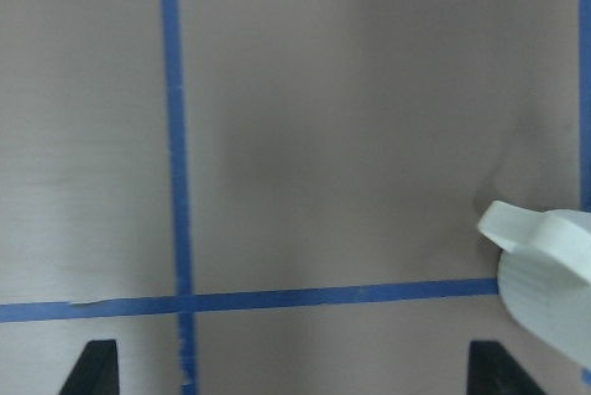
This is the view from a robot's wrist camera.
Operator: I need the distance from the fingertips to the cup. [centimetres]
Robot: 18.0
